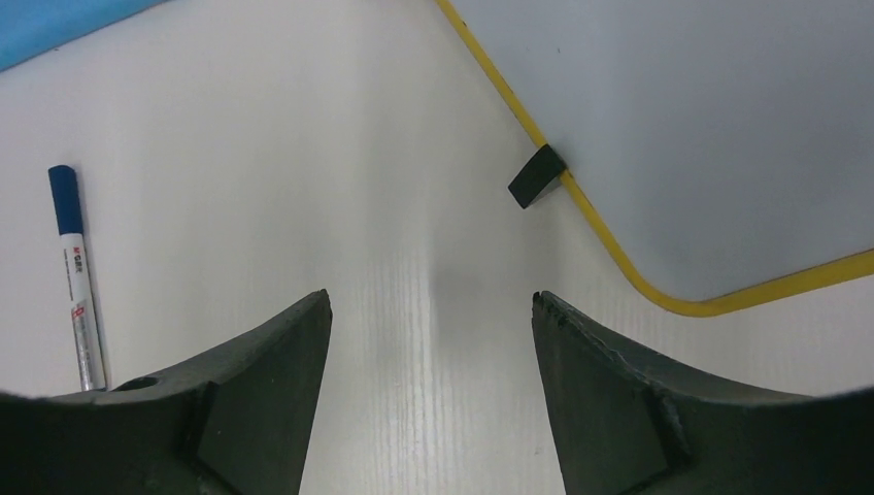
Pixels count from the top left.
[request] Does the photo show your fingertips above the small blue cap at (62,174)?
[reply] No
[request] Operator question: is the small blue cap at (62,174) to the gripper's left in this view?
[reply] Yes
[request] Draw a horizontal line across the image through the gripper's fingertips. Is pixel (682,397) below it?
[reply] Yes
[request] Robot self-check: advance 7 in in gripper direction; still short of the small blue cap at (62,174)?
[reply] No
